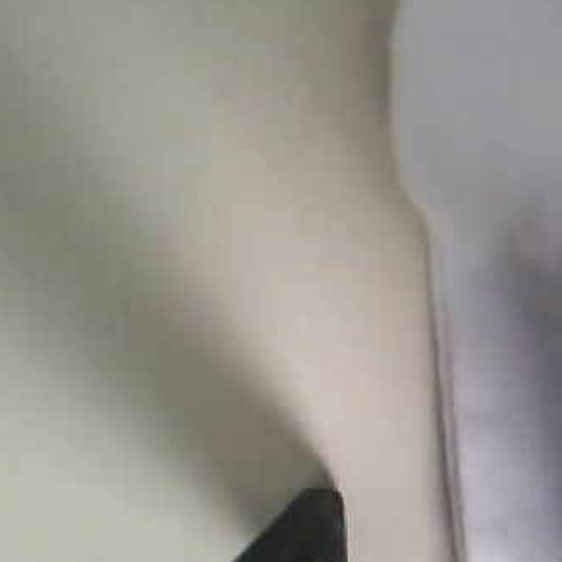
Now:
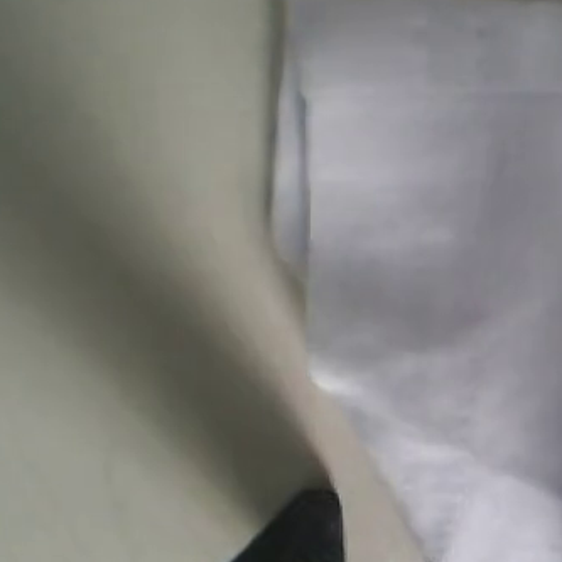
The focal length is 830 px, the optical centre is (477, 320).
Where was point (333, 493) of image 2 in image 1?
on the gripper
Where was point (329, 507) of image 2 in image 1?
on the gripper
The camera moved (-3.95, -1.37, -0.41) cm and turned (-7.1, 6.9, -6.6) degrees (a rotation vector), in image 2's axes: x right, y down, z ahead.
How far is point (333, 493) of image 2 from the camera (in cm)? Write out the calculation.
Same point in image 1: it moves with the camera, so can't triangulate
Estimated depth ≈ 11.3 cm
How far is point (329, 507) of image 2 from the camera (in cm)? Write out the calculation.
Same point in image 1: it moves with the camera, so can't triangulate
Estimated depth ≈ 10.9 cm
